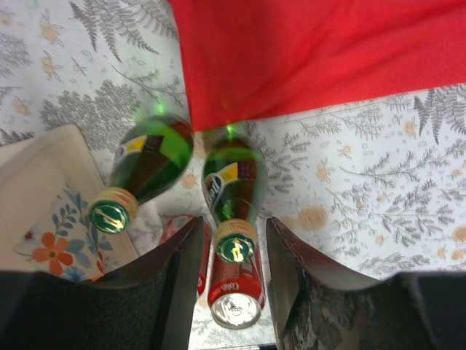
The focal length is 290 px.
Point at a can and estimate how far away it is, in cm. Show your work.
Position in the image: (237, 293)
Opposite edges: (208, 294), (264, 287)
Size in pixels = √((264 - 208)² + (294 - 287)²) = 56 px
Physical size ≈ 6.2 cm
Distance = focal length · physical size / size in pixels = 290 · 6.2 / 56 = 32.1 cm
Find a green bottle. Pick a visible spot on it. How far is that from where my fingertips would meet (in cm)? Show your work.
Where the fingertips would meet: at (234, 214), depth ≈ 14.9 cm
Green bottle: at (153, 154), depth ≈ 23.0 cm
Forward = object depth - fingertip depth = 23.0 - 14.9 = 8.1 cm
Right of the fingertips ≈ -6.6 cm
Down from the fingertips ≈ -3.7 cm
Total distance = √(forward² + right² + down²) = √(8.1² + (-6.6)² + (-3.7)²) = 11.1 cm
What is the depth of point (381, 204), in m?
0.386
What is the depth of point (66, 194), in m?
0.318
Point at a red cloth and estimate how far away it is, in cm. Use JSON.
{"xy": [263, 58], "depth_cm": 29.8}
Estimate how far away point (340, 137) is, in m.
0.349
